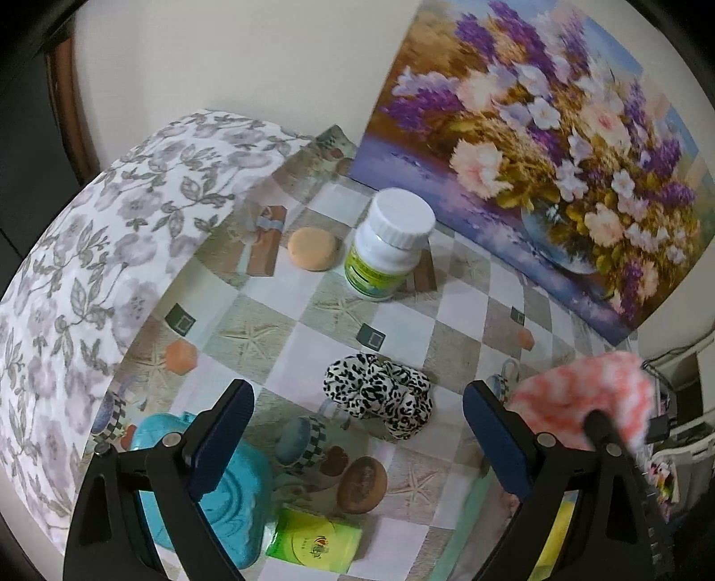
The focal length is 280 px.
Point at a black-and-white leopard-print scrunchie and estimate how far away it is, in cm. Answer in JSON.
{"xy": [380, 396], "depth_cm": 20.0}
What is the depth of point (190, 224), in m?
0.260
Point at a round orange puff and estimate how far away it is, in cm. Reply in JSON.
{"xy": [312, 248], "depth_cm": 26.5}
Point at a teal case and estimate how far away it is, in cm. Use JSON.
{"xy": [233, 483], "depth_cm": 10.3}
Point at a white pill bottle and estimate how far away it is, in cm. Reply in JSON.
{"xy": [387, 244], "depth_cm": 20.0}
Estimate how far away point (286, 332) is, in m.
0.236
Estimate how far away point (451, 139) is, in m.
0.272
